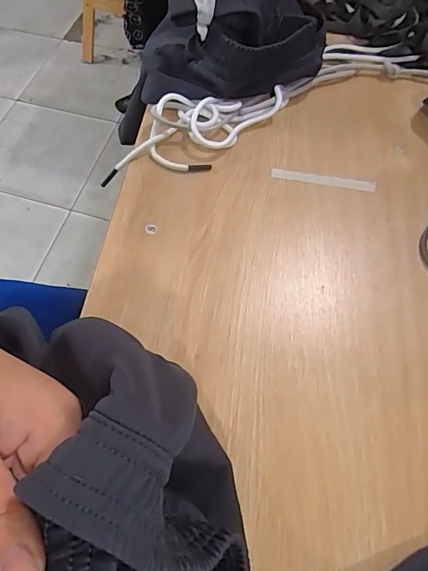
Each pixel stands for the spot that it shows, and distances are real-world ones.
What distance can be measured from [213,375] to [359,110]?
1.134 ft

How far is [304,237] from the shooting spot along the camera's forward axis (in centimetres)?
41.3

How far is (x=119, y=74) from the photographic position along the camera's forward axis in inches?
63.16

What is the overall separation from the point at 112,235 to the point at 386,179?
0.27 meters

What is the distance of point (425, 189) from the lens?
45.2 centimetres

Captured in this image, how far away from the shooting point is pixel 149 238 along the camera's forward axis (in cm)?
39.9

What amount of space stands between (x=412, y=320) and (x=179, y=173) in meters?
0.24

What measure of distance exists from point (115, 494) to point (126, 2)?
4.120ft

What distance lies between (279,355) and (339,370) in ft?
0.14

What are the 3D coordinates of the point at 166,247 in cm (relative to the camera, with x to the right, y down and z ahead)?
(-4.4, -3.6, 39.6)

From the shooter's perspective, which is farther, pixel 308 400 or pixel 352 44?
pixel 352 44

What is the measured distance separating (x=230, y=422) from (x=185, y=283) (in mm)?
113

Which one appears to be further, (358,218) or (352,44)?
(352,44)

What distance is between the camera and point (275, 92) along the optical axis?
0.48 metres

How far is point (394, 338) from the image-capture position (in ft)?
1.24

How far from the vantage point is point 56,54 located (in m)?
1.64

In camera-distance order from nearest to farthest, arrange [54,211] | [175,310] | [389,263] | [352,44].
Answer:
[175,310] → [389,263] → [352,44] → [54,211]

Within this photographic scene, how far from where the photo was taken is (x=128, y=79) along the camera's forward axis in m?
1.57

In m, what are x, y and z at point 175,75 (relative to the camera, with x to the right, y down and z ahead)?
(-0.043, -0.230, 0.457)

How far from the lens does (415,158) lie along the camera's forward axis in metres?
0.47

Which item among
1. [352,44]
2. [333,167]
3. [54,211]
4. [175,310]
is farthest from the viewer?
[54,211]

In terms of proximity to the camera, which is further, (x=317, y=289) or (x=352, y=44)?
(x=352, y=44)

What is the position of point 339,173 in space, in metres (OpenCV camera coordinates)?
(0.122, -0.114, 0.453)
